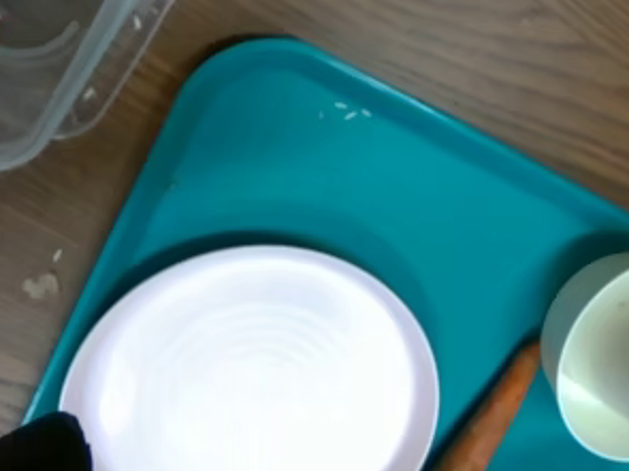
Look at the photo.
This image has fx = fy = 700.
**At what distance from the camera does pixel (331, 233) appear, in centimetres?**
I'd say 35.9 cm.

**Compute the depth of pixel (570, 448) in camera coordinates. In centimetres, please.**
It's about 42.0 cm away.

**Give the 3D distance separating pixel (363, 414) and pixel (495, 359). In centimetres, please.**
The distance is about 8.2 cm.

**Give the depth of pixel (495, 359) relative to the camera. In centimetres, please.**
Depth: 39.4 cm.

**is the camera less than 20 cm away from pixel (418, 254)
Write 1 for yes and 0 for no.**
0

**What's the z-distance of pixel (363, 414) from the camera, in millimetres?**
About 386 mm.

